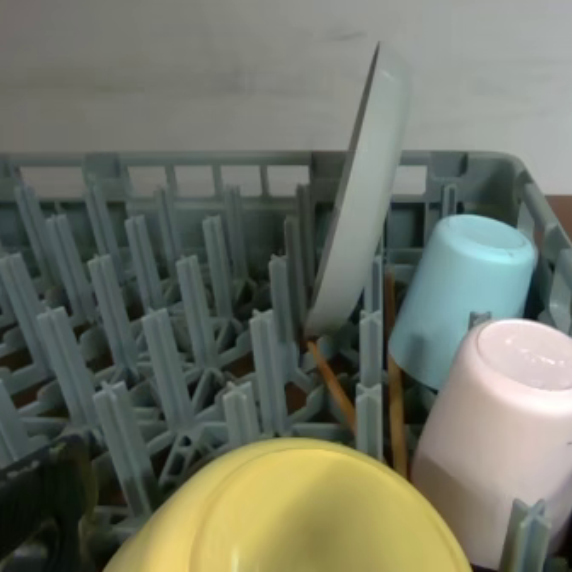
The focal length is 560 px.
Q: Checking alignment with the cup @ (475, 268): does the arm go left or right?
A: right
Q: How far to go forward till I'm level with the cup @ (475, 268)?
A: 7in
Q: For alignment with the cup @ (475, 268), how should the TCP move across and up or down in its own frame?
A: right by 2in, down by 2in
